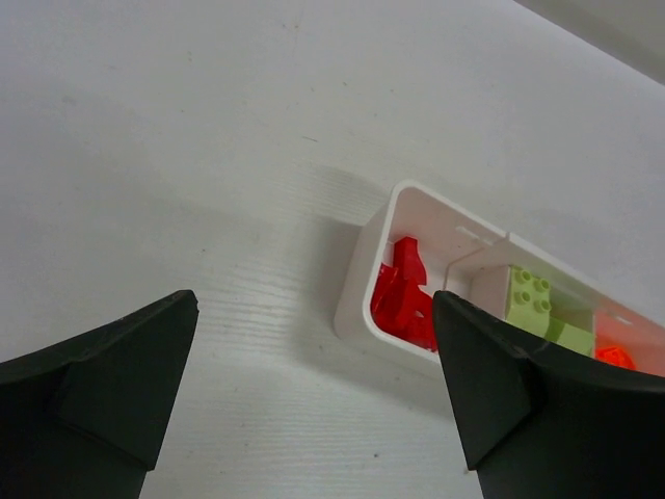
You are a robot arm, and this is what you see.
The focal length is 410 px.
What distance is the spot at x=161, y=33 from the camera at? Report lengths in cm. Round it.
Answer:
27 cm
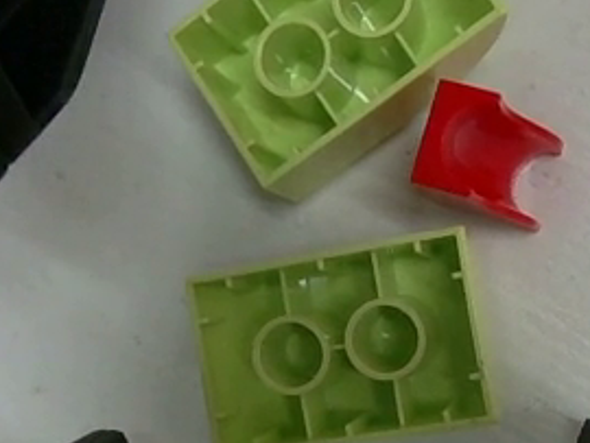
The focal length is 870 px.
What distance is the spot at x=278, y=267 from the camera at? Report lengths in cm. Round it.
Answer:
14 cm
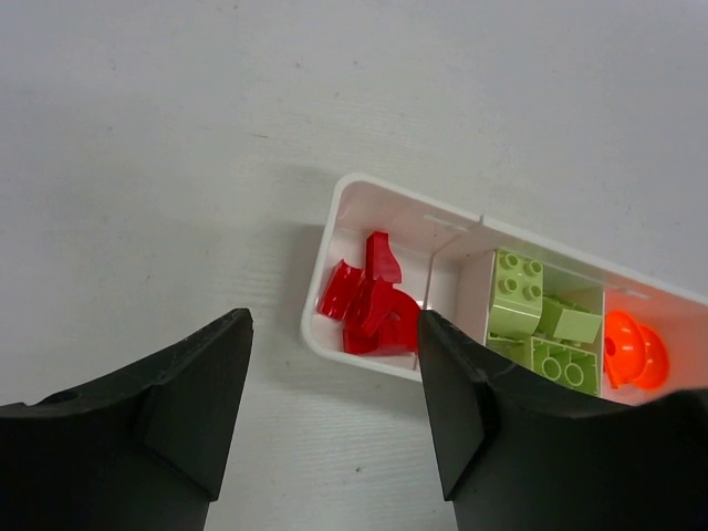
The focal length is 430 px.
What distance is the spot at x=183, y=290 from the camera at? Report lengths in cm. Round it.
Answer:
25 cm
